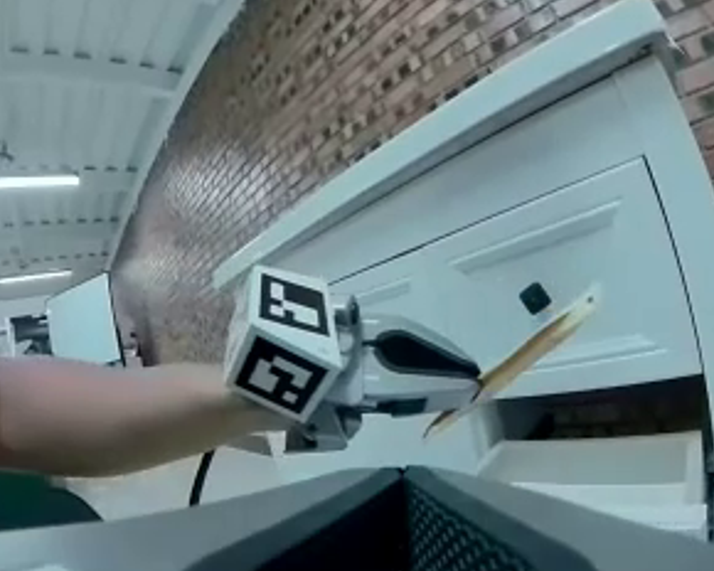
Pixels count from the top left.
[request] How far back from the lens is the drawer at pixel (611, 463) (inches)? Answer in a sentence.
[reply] The drawer at pixel (611, 463) is at a depth of 13.6 inches.
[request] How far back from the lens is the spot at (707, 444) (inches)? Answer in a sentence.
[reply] The spot at (707, 444) is at a depth of 10.9 inches.
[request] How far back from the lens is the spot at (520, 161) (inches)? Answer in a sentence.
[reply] The spot at (520, 161) is at a depth of 15.0 inches.
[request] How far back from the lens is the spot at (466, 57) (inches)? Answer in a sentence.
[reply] The spot at (466, 57) is at a depth of 34.6 inches.
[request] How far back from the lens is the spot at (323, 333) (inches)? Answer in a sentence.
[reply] The spot at (323, 333) is at a depth of 9.9 inches.
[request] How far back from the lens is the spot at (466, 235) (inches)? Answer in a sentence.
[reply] The spot at (466, 235) is at a depth of 17.3 inches.
